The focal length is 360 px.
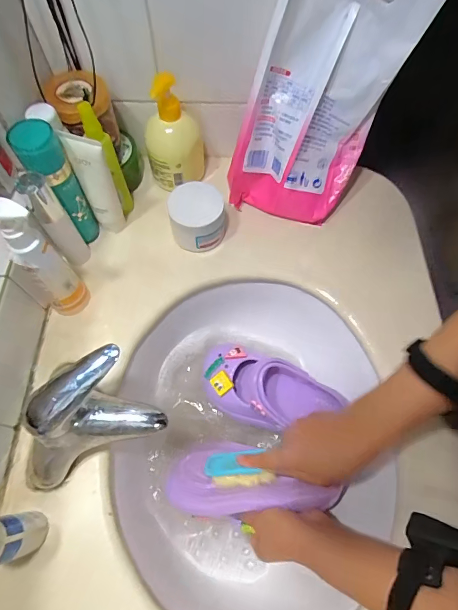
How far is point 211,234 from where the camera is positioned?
0.507 meters

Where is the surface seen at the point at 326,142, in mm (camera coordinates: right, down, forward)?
(136, -226, 505)

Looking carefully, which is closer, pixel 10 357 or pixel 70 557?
pixel 70 557

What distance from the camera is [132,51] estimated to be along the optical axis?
0.463m

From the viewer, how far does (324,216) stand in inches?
22.14

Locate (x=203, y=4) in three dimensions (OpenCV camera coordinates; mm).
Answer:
(-30, -343, 412)

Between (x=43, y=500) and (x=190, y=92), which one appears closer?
(x=43, y=500)

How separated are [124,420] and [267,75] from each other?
437 mm

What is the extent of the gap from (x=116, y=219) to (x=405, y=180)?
0.941 meters

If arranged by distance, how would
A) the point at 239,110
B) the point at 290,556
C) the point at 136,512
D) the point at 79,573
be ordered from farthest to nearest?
the point at 239,110 → the point at 136,512 → the point at 290,556 → the point at 79,573

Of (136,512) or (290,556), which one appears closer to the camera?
(290,556)

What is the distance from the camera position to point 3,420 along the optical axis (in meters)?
0.413

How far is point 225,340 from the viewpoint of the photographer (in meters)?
0.600

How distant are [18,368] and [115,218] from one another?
0.784 ft

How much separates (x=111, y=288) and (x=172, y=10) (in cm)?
34.8

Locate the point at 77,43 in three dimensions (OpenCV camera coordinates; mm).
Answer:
(-188, -325, 450)

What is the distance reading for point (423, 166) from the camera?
1.052m

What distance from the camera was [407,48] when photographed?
15.73 inches

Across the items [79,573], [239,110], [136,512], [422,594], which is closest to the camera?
[422,594]

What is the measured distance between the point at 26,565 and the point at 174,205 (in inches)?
17.06

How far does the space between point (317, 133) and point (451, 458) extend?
43.8 cm

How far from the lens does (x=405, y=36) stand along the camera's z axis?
0.396 meters

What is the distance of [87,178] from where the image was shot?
0.457 m
